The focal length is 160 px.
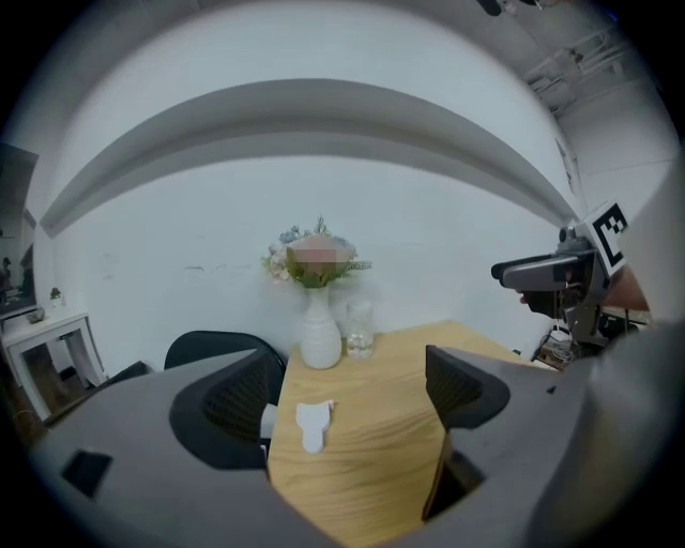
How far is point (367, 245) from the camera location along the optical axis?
1.584ft

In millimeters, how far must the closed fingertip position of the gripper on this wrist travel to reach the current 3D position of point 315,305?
243

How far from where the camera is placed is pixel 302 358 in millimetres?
394

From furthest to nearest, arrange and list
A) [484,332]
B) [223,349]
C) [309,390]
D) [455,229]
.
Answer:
[484,332]
[455,229]
[223,349]
[309,390]

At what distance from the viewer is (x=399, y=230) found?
0.496 meters

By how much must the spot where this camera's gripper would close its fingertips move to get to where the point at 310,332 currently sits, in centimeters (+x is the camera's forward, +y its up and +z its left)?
(22.8, -7.8, 8.1)

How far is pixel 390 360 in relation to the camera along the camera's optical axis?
374 millimetres

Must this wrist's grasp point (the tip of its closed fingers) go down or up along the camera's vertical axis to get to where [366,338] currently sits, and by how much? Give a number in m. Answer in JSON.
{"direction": "down", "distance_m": 0.111}

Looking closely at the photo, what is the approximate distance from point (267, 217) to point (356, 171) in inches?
12.16

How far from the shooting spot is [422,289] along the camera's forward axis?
1.730 feet

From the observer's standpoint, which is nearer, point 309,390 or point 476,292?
point 309,390

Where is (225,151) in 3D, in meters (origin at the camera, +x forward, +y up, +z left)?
(0.384, 0.398, 0.390)

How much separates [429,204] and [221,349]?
81.5 centimetres

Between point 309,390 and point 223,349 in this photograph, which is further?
point 223,349

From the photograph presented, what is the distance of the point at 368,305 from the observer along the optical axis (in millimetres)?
382

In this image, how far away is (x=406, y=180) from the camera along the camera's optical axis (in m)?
0.487

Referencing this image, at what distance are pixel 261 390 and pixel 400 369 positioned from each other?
1.191 feet

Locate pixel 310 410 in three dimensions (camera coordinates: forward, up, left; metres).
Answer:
(0.219, -0.232, 0.055)

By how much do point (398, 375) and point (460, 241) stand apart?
0.532 meters

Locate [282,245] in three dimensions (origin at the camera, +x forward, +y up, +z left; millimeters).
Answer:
(334, 58, 134)

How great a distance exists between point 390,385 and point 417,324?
0.303 metres

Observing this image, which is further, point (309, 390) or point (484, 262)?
point (484, 262)

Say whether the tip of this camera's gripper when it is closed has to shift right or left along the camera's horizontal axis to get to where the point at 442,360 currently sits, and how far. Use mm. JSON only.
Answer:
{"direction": "right", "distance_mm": 38}

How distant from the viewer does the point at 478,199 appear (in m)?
0.547

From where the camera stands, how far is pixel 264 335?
1.474 feet

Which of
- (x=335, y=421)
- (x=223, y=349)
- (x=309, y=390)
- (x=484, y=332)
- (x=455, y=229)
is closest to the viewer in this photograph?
(x=335, y=421)

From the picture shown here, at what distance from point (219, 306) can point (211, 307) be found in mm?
33
